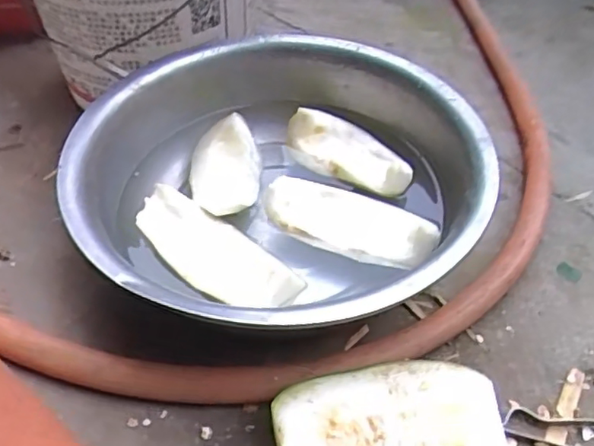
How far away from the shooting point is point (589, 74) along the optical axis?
2.459 ft

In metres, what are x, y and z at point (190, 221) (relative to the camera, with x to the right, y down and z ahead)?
(-0.090, -0.001, 0.499)

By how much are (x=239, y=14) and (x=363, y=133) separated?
0.168 metres

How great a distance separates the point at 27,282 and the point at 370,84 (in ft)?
1.166

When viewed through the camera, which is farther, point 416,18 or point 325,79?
point 416,18

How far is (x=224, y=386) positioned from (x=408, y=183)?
227 millimetres

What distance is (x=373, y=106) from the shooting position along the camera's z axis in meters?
0.569

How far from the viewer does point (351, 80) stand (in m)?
0.564

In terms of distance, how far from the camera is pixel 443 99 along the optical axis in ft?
1.644

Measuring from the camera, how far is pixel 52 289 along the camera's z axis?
0.501 meters

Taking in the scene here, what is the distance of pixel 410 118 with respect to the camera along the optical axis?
1.793 ft

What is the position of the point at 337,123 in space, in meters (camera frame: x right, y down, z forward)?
(0.039, -0.097, 0.573)

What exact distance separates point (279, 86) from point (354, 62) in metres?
0.085

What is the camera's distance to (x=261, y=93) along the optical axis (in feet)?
1.965

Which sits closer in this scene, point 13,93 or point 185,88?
point 185,88

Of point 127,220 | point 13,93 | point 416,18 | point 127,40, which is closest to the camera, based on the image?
point 127,220

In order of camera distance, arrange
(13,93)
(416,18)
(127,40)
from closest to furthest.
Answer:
1. (127,40)
2. (13,93)
3. (416,18)

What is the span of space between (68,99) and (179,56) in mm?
175

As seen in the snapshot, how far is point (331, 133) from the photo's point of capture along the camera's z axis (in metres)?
0.563

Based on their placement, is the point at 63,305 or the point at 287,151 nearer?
the point at 63,305

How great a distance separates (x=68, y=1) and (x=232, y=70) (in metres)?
0.160

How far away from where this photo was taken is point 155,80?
0.550 metres

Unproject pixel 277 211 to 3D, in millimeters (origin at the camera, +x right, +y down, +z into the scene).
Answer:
(-16, -10, 491)
